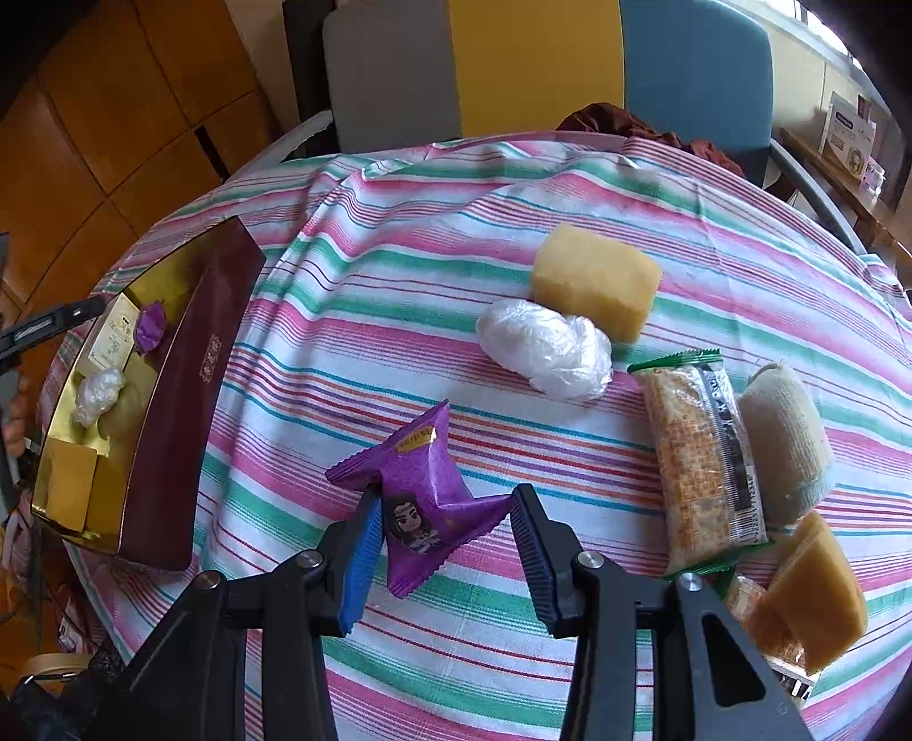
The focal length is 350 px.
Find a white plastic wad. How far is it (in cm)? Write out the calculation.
Location: (540, 346)
Opposite edges: (526, 380), (566, 316)
Size in the image = sqrt((566 - 526)^2 + (380 - 316)^2) = 75 px
True size ≈ 3.3 cm
Distance = focal length * true size / size in the image = 350 * 3.3 / 75 = 15.4 cm
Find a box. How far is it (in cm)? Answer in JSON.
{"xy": [188, 400], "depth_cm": 17.2}
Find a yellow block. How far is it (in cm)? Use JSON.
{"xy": [596, 288], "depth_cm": 15.6}
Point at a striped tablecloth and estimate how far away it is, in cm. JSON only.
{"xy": [399, 240], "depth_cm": 23.6}
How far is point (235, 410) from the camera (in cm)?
19.7
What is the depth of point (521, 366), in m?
0.15
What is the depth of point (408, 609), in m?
0.13
